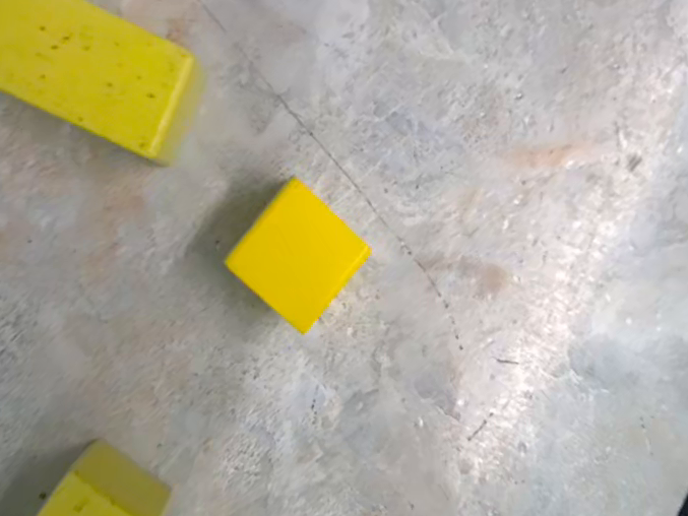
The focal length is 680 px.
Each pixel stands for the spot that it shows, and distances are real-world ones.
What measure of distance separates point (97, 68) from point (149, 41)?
0.015m

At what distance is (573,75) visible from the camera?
0.219 m

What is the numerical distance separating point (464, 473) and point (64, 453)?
0.416 feet

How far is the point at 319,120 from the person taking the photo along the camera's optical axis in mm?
215

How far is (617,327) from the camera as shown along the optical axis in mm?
225

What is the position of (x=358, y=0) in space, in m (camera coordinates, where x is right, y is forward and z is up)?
(0.005, 0.213, 0.075)

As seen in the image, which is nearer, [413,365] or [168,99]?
[168,99]

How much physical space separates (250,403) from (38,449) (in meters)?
0.066

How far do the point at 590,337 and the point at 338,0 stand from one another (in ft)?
0.429

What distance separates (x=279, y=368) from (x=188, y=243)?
0.047m

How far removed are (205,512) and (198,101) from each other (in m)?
0.120

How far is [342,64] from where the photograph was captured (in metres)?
0.214

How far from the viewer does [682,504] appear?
0.230m

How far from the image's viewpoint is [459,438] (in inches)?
8.79

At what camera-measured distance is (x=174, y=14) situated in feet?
0.686

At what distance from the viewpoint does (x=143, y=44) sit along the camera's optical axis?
0.181 m

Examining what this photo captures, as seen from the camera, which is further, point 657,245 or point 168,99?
point 657,245

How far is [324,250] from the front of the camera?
0.188m

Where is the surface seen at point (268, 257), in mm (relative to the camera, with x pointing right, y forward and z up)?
(-20, 187, 0)

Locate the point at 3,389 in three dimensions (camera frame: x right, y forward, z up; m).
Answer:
(-0.104, 0.213, -0.038)
